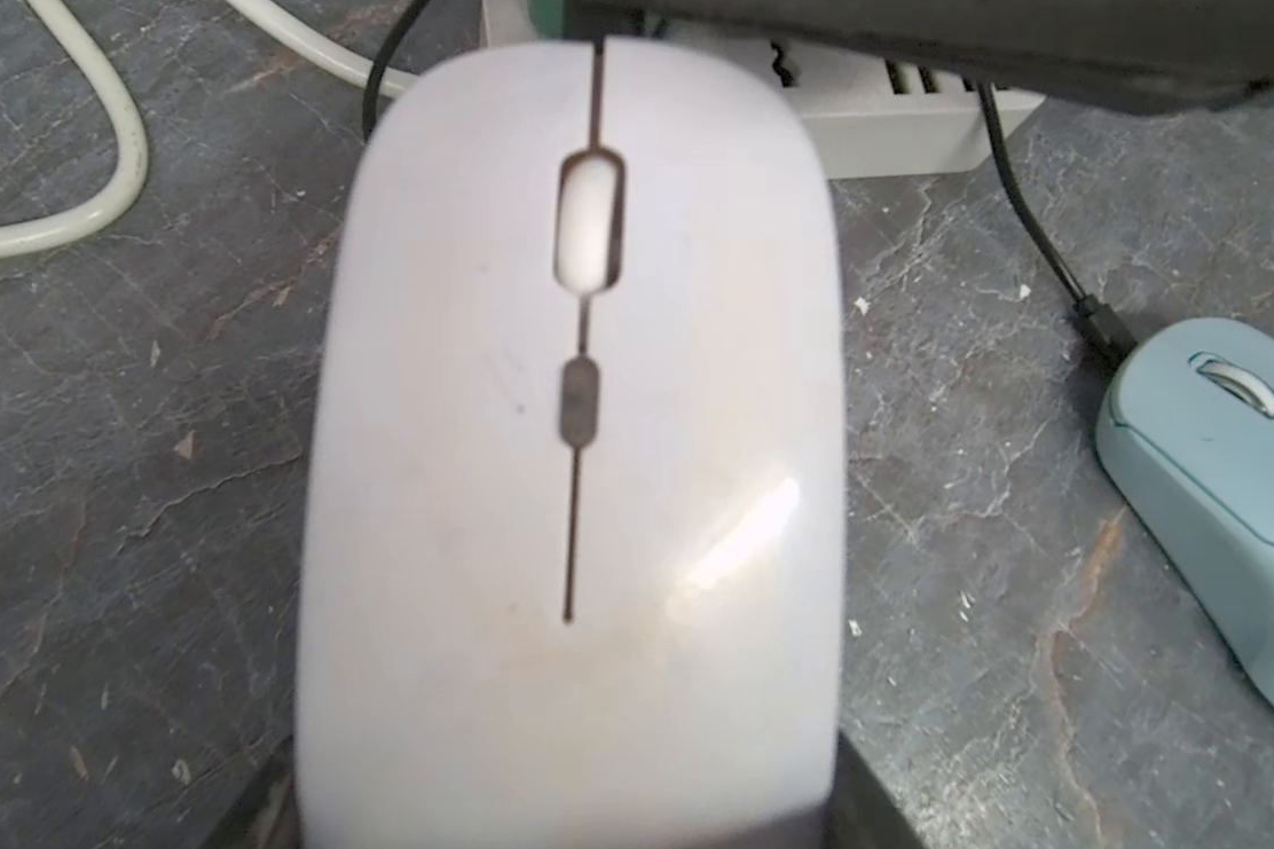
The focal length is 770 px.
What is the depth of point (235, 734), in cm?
16.8
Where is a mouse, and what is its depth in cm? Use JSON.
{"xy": [572, 651], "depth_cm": 7.6}
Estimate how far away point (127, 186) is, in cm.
20.0
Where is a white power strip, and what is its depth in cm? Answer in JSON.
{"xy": [878, 131], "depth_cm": 21.3}
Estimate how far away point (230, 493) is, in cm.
18.3
